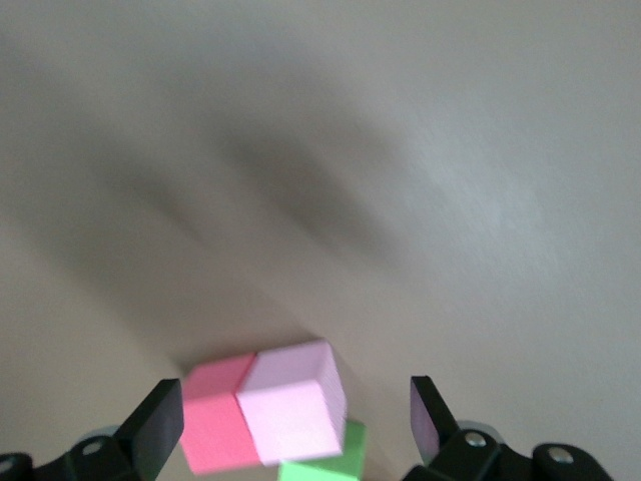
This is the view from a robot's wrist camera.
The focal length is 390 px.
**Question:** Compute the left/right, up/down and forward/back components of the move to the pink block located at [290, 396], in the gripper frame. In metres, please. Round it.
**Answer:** left by 0.01 / down by 0.06 / forward by 0.10

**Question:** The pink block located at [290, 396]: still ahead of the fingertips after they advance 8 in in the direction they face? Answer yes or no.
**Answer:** no

